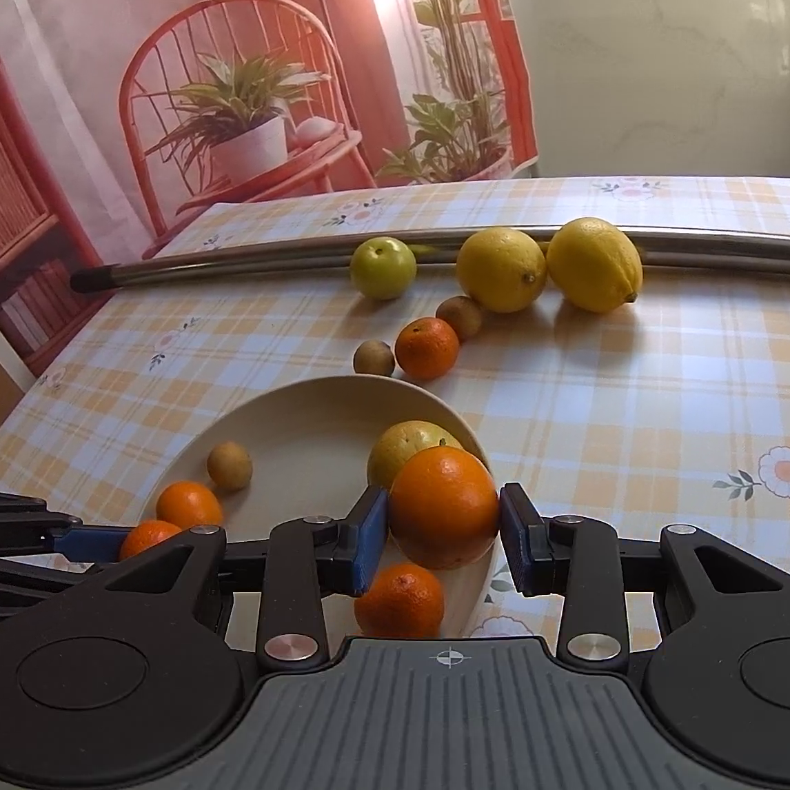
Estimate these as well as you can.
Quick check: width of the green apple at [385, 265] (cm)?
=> I'd say 4.8 cm.
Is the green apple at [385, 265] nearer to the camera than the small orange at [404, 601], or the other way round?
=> Closer: the small orange
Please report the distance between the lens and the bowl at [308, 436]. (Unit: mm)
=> The bowl at [308, 436] sits about 290 mm away.
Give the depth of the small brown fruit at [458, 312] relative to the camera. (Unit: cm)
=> Close to 31.6 cm.
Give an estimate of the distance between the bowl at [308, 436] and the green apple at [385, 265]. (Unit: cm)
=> 13.6 cm
